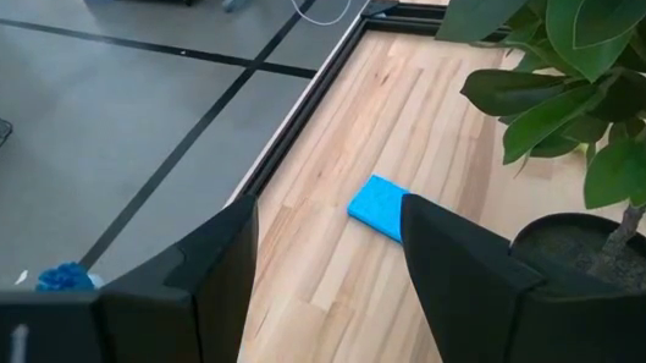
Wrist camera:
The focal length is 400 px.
Q: my fingertips and the plant pot at pixel <559, 241>, less than 16 cm apart?
A: Nope
Q: left or right to line up w/ the blue rectangular sponge?
A: right
Q: What's the along-axis gap between the gripper tips and the blue rectangular sponge? Answer in centimetres. Leave out the unit.
A: 34
